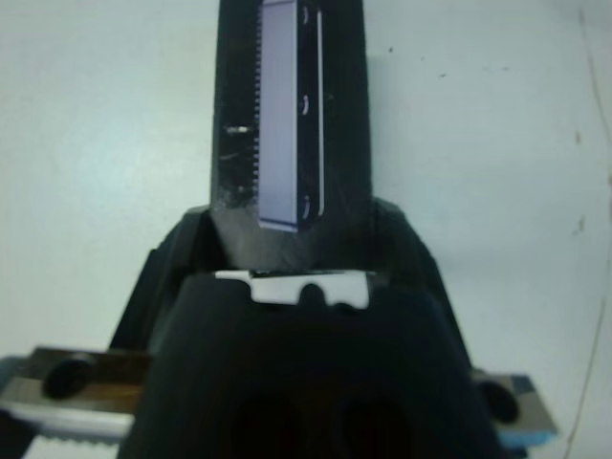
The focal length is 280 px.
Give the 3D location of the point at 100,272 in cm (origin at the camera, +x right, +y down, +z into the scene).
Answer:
(-10.3, 2.2, 15.2)

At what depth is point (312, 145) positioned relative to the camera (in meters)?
0.097

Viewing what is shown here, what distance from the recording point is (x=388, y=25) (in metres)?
0.152

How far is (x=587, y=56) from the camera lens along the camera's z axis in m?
0.155

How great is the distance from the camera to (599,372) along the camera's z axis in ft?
0.534

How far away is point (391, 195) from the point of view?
6.10 inches

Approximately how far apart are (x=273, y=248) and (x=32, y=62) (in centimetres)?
17.7

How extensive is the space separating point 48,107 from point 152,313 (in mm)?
155

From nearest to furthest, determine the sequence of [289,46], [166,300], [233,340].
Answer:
[233,340], [166,300], [289,46]

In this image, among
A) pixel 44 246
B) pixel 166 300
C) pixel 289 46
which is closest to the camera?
pixel 166 300

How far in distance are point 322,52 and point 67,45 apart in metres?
0.147

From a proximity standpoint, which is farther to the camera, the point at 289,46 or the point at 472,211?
the point at 472,211

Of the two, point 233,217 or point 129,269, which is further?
point 129,269

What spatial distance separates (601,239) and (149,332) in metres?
0.236

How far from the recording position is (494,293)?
158 mm

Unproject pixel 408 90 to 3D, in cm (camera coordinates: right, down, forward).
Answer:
(6.4, -7.7, 15.3)

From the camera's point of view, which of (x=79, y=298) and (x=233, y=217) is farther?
(x=79, y=298)

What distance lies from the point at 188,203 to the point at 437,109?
145mm

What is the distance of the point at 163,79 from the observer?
15.1cm

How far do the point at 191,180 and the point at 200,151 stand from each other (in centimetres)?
1.6

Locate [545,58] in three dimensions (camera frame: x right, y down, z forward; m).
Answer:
(0.144, -0.098, 0.155)

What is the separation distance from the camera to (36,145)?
0.150m

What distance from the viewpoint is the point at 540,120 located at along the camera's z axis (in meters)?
0.156
